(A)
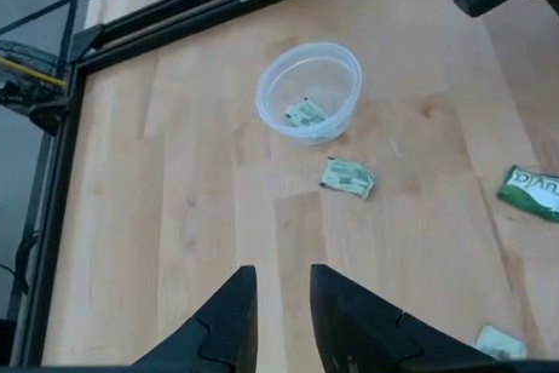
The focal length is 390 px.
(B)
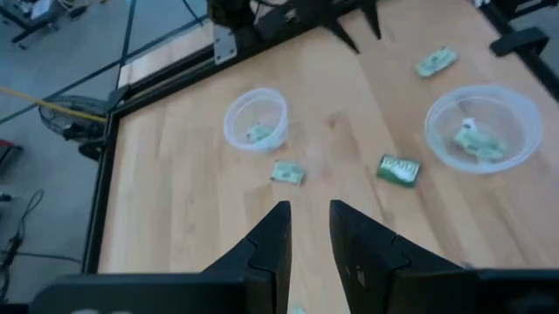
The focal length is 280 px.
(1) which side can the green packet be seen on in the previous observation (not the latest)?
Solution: right
